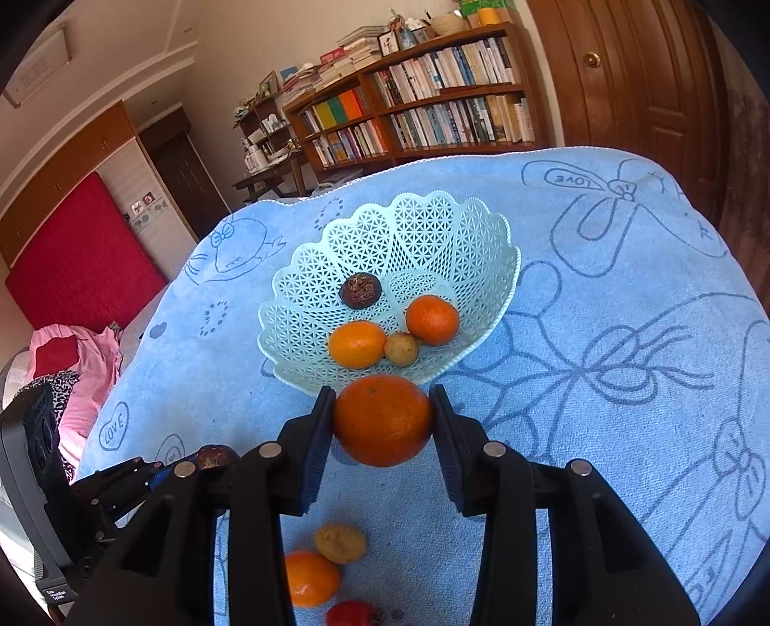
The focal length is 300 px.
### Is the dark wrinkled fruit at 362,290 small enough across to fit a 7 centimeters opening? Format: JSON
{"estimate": true}

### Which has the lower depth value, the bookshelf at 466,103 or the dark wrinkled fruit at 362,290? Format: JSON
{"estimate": "dark wrinkled fruit"}

